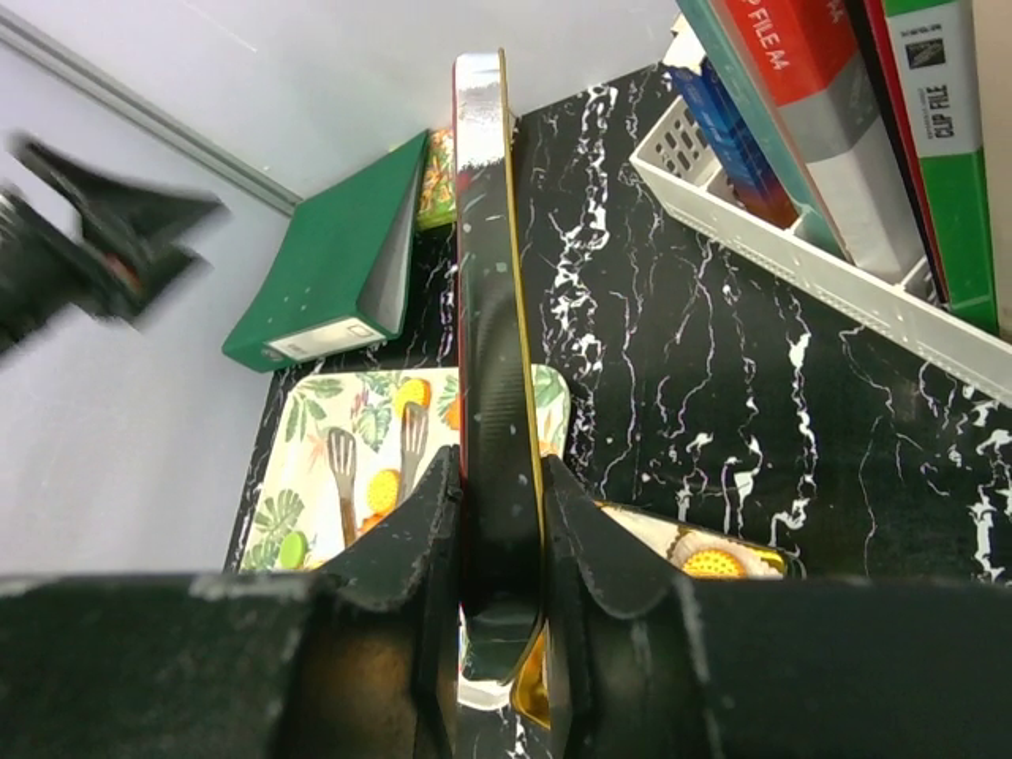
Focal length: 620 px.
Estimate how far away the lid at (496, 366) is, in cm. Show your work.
Physical span ≈ 1.4 cm
Opposite edges: (459, 367), (530, 366)
Apparent span = √((530 - 459)² + (367 - 366)²) = 71 px
Distance = focal length × physical span / apparent span = 620 × 1.4 / 71 = 12.2 cm
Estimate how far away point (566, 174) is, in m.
0.677
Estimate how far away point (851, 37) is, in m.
0.250
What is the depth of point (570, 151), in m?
0.685
